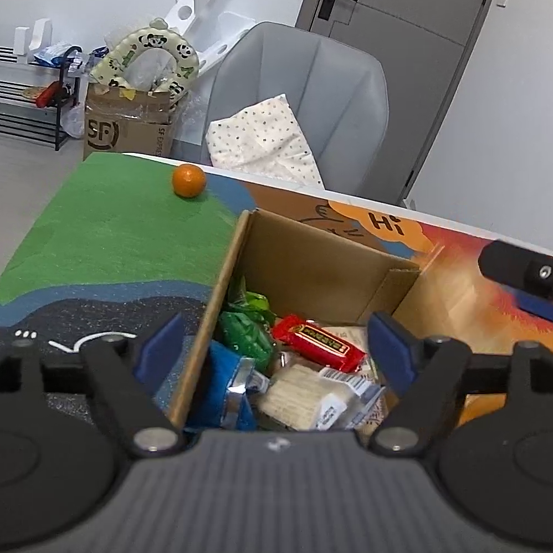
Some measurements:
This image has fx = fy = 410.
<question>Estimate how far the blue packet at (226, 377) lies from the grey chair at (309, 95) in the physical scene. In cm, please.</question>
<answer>98.1 cm</answer>
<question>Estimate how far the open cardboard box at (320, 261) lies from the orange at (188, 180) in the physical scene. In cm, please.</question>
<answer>22.6 cm</answer>
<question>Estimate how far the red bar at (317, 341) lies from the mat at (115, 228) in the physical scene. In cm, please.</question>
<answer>24.5 cm</answer>
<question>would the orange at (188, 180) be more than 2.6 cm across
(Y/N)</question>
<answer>Y</answer>
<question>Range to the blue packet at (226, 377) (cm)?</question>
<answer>23.4 cm</answer>
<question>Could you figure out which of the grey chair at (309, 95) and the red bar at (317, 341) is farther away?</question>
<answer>the grey chair</answer>
